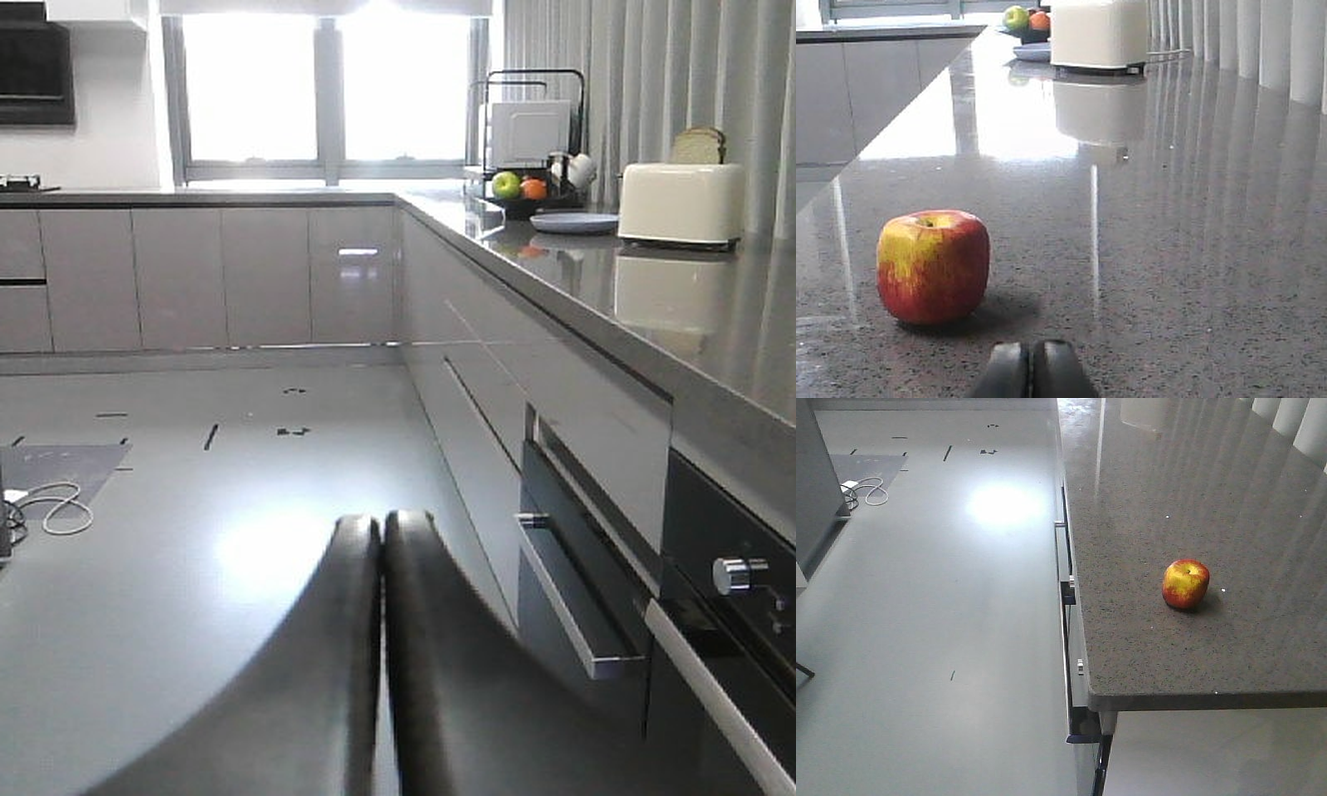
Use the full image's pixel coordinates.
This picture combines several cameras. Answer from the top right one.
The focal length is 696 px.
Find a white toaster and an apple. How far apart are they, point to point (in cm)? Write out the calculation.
White toaster: at (1100, 33), depth ≈ 163.9 cm
Apple: at (931, 267), depth ≈ 41.9 cm
Offset in the image plane ≈ 50.7 cm
Depth offset = 163.9 - 41.9 = 122.0 cm
Straight-line distance = √(offset in the image plane² + depth offset²) = √(50.7² + 122.0²) = 132.1 cm
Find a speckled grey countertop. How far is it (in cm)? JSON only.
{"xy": [1259, 323], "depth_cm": 42.7}
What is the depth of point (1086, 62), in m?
1.693
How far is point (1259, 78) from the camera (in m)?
1.408
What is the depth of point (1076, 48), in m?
1.706
